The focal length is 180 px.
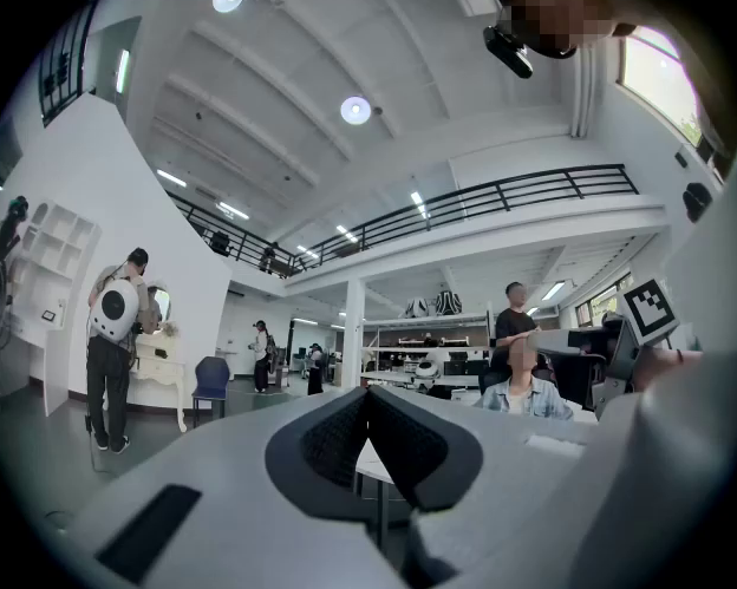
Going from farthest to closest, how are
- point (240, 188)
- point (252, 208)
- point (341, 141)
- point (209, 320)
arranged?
point (252, 208) → point (240, 188) → point (341, 141) → point (209, 320)

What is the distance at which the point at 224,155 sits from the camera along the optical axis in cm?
374.8

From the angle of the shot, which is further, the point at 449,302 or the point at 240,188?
the point at 240,188

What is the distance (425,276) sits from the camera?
358.8cm

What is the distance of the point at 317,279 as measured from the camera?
12.671 feet

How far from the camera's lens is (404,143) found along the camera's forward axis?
3795 mm

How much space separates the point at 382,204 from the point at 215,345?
627.6 centimetres

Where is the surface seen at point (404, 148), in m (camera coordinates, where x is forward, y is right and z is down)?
(3.793, 0.933, -3.792)

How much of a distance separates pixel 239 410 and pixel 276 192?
6.606 m

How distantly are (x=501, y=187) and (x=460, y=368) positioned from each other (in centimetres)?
306.0

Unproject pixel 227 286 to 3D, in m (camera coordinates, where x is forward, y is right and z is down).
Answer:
(2.181, -2.041, -0.121)

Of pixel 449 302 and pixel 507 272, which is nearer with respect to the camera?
pixel 449 302

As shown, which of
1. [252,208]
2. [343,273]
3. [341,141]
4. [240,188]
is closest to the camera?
[343,273]

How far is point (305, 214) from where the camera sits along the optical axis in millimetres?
5586

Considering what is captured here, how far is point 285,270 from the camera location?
16.296ft

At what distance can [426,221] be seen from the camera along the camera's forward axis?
283.2 cm

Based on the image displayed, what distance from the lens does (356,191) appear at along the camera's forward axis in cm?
443.7

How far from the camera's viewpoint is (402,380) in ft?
7.475

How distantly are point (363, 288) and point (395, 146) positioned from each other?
13.225ft

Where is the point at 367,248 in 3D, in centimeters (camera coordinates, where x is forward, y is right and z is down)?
(366.2, -1.3, -96.9)

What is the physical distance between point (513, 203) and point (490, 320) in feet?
6.154

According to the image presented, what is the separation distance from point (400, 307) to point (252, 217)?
708.7 centimetres

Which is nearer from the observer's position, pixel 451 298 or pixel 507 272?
pixel 451 298
